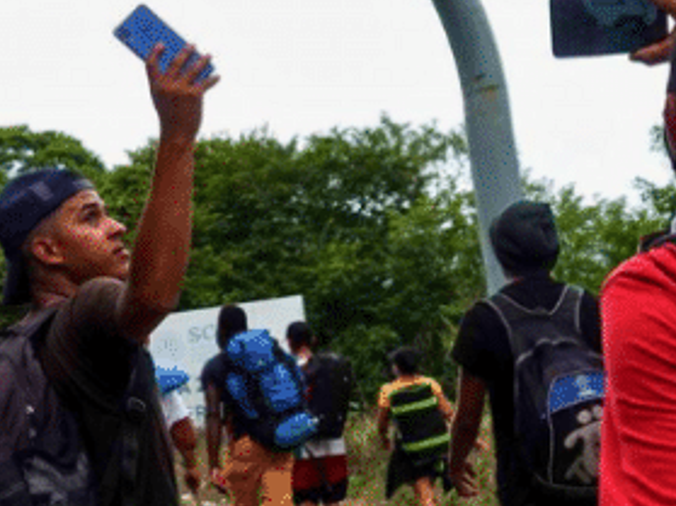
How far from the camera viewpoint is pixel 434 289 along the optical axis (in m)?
50.9

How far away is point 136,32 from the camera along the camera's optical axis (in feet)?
8.40

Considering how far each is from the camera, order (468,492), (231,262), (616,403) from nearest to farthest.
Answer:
(616,403) < (468,492) < (231,262)

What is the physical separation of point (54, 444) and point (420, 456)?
309 inches

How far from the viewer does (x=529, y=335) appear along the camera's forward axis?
4.46 meters

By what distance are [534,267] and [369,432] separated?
17.4 metres

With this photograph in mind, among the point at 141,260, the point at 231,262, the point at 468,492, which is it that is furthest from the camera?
the point at 231,262

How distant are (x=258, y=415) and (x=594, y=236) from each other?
36.5 meters

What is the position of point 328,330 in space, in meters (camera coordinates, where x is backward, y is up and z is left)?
(-51.53, -2.40, 0.29)

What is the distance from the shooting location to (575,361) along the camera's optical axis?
437cm

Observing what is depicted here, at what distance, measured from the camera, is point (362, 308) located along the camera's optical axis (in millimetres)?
51405

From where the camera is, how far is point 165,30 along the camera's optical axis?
256 centimetres

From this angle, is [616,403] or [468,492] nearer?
[616,403]

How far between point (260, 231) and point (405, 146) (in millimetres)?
5848

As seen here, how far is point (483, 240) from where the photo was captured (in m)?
6.15

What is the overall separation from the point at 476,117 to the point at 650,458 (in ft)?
17.7

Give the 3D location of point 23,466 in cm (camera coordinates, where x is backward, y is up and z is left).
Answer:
(-263, -34, 50)

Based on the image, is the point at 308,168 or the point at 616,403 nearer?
the point at 616,403

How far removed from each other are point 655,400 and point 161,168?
3.88ft

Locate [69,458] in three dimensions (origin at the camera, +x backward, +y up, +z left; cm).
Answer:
(-267, -33, 43)

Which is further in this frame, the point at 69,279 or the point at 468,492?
the point at 468,492

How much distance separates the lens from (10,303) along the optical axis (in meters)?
3.06

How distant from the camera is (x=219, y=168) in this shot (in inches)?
2176
